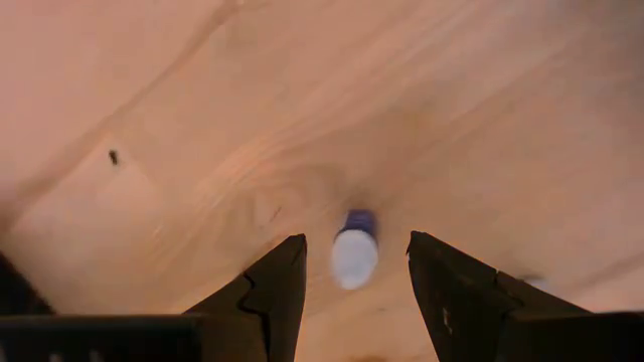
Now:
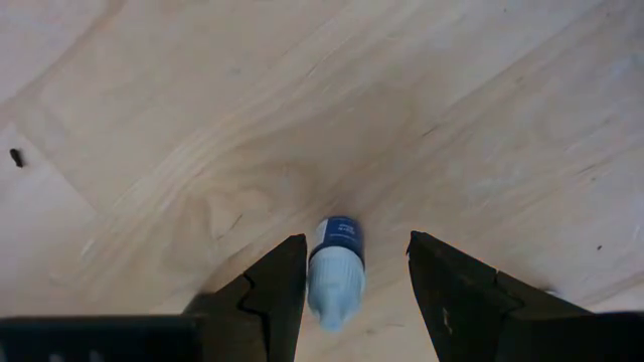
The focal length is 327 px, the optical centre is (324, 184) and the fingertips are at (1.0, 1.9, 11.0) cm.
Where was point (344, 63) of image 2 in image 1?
[367, 90]
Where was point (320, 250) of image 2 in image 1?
[341, 238]
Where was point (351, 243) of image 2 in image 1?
[369, 232]
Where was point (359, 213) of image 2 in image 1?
[378, 207]
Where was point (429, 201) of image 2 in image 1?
[433, 198]
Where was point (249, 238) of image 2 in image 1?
[284, 228]
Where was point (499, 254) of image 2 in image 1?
[496, 245]
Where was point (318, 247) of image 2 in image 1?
[339, 235]
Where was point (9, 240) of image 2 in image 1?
[100, 223]
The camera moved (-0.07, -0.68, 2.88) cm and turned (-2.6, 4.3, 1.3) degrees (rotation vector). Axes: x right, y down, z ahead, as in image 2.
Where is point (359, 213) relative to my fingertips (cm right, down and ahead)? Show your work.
Match in image 1: (378, 207)
Lens distortion: small
Corrected for the turn = (378, 207) rotated by (2.6, -4.3, -1.3) degrees = (353, 191)
Disparity in y = 191 - 213 = -22 px
Pixels from centre = 191 - 184 = 7 px
Depth = (focal length * move down - pixels from centre * move ahead) / disparity = (327 * (-0.68) - 7 * 2.88) / (-22) = (-222.36 - 20.16) / (-22) = -242.52 / (-22) = 11.0 cm
Right of the camera = (x - centre x) * depth / focal length = (359 - 324) * 11.0 / 327 = 1.2 cm
Down from the camera = (y - centre y) * depth / focal length = (213 - 184) * 11.0 / 327 = 1.0 cm
From the fingertips = (right, down, depth) - fingertips = (1.2, 1.0, 11.0) - (1.0, 1.9, 11.0) = (0.2, -0.9, 0.0) cm
Between the fingers? yes
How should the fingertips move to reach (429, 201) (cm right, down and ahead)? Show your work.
Match in image 1: (433, 198)
Lens distortion: small
Corrected for the turn = (433, 198) rotated by (2.6, -4.3, -1.3) degrees = (406, 181)
Disparity in x = 406 - 429 = -23 px
Pixels from centre = 406 - 324 = 82 px
Depth = (focal length * move right - pixels from centre * move ahead) / disparity = (327 * (-0.07) - 82 * 2.88) / (-23) = (-22.89 - 236.16) / (-23) = -259.05 / (-23) = 11.3 cm
Right of the camera = (x - centre x) * depth / focal length = (429 - 324) * 11.3 / 327 = 3.6 cm
Down from the camera = (y - centre y) * depth / focal length = (201 - 184) * 11.3 / 327 = 0.6 cm
From the fingertips = (right, down, depth) - fingertips = (3.6, 0.6, 11.3) - (1.0, 1.9, 11.0) = (2.6, -1.3, 0.3) cm
Between the fingers? maybe
